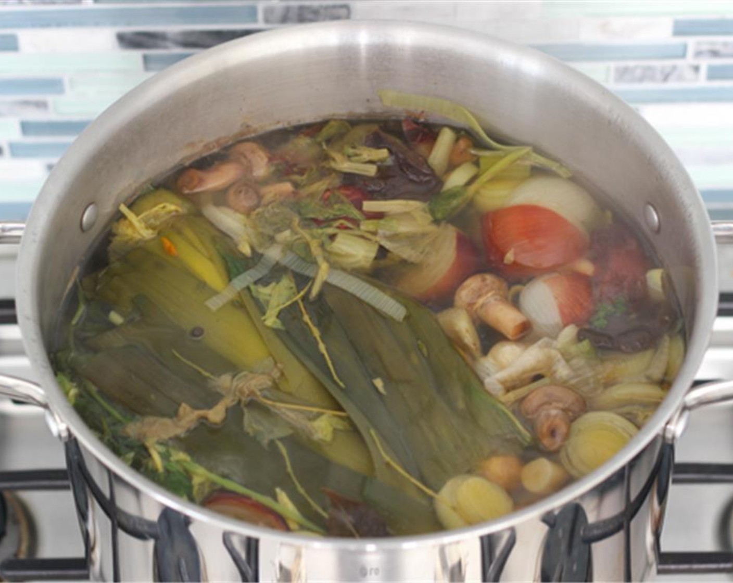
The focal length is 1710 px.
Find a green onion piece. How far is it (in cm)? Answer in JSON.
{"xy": [462, 118], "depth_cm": 80.2}
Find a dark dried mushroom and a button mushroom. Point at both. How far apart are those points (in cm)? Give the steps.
Dark dried mushroom: at (396, 172), depth ≈ 79.2 cm
Button mushroom: at (491, 304), depth ≈ 72.7 cm
Offset across the image ≈ 7.2 cm
Depth offset = 79.2 − 72.7 = 6.5 cm
Straight-line distance = √(offset across the image² + depth offset²) = √(7.2² + 6.5²) = 9.7 cm
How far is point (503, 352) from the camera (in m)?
0.71
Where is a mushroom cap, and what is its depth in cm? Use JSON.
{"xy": [553, 401], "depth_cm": 69.2}
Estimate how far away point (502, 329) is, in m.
0.72
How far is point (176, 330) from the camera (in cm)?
73.2
